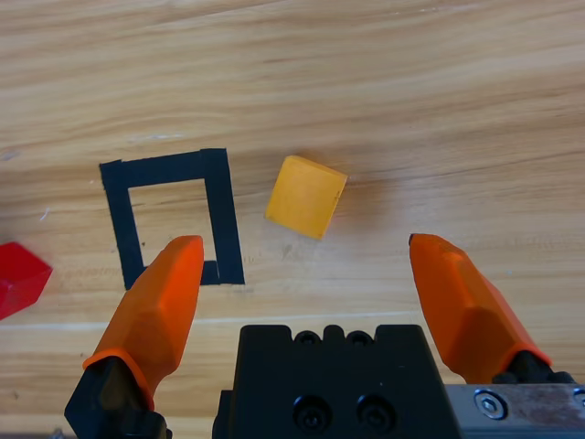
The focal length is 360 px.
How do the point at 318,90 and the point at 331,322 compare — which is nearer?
the point at 318,90

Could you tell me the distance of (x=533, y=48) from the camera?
0.213m

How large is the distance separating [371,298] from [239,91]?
0.570 ft

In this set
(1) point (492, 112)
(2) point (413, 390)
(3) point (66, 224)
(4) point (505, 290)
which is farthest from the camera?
(3) point (66, 224)

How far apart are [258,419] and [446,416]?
0.110 feet

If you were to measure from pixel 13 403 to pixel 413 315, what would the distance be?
1.231 ft

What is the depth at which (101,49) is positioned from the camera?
253mm

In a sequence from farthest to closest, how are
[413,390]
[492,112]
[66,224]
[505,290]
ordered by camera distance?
[66,224], [505,290], [492,112], [413,390]

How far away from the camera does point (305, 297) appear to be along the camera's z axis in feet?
0.883

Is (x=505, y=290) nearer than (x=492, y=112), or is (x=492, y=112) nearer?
(x=492, y=112)

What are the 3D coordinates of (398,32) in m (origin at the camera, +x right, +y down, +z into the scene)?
(0.066, -0.122, 0.222)

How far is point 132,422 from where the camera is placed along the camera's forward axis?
2.98 inches

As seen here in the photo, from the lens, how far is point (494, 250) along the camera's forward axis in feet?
0.792

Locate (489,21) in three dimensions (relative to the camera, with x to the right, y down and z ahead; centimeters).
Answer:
(11.9, -12.4, 21.3)

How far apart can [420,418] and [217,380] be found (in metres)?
0.266

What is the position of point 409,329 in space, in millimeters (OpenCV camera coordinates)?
(27, 23, 82)

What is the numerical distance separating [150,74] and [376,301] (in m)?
0.229

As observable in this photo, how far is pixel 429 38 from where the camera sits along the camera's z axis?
0.722 ft

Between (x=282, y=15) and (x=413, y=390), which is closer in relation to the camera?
(x=413, y=390)

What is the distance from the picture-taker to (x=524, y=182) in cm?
23.0

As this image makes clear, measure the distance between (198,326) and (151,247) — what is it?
0.240ft

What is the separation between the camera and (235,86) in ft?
0.801

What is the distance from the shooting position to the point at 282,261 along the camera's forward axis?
0.266 m
